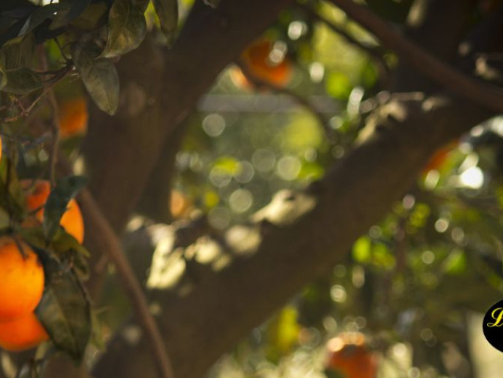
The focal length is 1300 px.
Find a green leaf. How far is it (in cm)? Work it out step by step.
Position in the image: (64, 310)
Edges: (53, 258), (78, 362)
Apparent size = √((78 − 53)² + (362 − 258)²) = 107 px
Physical size ≈ 8.7 cm
Distance from the camera = focal length × physical size / apparent size = 1300 × 8.7 / 107 = 105.7 cm
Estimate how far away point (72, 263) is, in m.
1.06
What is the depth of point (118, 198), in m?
1.32
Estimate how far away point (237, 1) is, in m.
1.36
